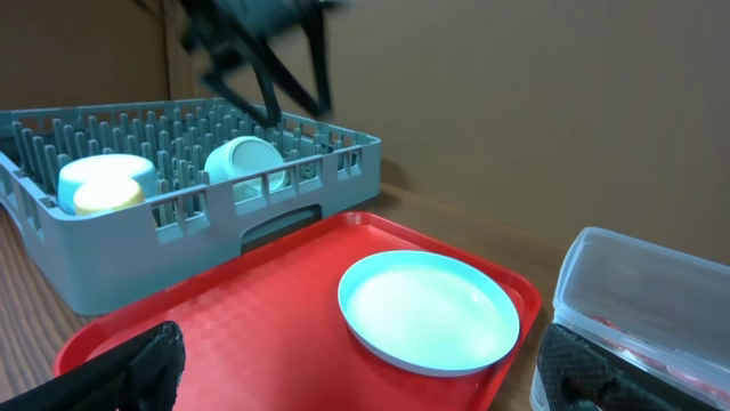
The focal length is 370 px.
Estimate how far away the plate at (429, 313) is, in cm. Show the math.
Real span: about 17.9 cm
Edge pixels: (338, 291), (517, 336)
Apparent span = sqrt((517 - 338)^2 + (336 - 291)^2) = 185 px
Depth = focal length * real span / apparent span = 370 * 17.9 / 185 = 35.8 cm
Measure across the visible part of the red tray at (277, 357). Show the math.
Real span: about 41.3 cm
Edge pixels: (119, 311), (537, 311)
Apparent span = 537 - 119 = 418 px
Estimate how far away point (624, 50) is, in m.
0.467
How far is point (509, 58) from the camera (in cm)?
55.0
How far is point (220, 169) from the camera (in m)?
0.487
